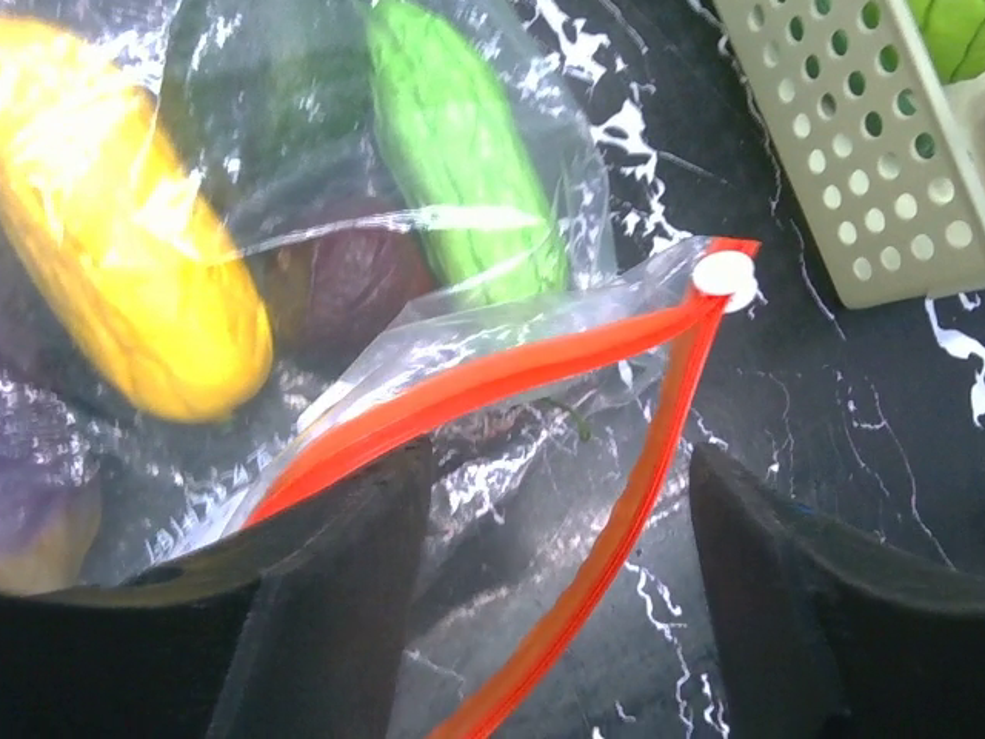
If the picture were rotated 90 degrees to the right, would the long green plastic cucumber at [451, 142] sit below or above the green round fruit at [976, 34]?
A) above B) below
A
Counting sideways only, which of the long green plastic cucumber at [451, 142] or the green round fruit at [976, 34] sits farther from the right side of the frame?
A) the green round fruit B) the long green plastic cucumber
B
